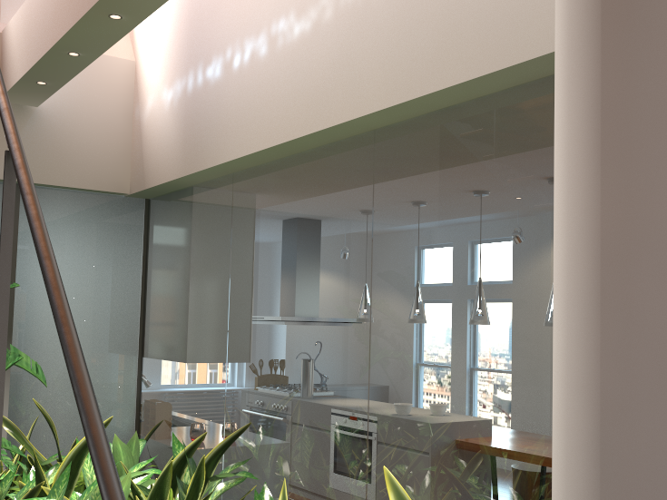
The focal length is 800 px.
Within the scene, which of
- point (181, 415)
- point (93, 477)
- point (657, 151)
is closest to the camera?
point (657, 151)

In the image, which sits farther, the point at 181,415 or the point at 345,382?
the point at 181,415

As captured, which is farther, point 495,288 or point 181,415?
point 181,415

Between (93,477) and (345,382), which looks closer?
(345,382)

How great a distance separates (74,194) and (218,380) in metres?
1.57

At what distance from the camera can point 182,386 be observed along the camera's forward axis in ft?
14.5

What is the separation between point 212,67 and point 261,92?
22.6 inches

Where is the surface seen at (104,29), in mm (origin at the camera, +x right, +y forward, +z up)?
(-940, 3362, 907)

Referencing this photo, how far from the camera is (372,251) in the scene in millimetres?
3035

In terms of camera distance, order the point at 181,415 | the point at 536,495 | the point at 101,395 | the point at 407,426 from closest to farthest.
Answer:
the point at 536,495 → the point at 407,426 → the point at 181,415 → the point at 101,395

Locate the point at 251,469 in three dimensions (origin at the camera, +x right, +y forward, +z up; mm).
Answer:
(-375, 3700, -1011)

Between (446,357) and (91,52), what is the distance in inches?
85.2

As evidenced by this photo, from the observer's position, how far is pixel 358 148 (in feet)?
10.4

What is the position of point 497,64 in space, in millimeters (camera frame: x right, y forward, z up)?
(477, 2333, 537)

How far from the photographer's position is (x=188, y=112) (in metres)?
4.24

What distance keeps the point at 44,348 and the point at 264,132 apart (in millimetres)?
2087

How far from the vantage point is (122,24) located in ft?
10.8

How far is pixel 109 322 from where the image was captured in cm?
489

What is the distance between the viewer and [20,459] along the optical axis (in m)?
4.34

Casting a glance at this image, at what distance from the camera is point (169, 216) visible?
4.75m

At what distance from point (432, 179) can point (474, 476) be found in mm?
999

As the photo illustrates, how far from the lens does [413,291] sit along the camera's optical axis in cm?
281

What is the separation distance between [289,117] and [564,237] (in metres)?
2.40
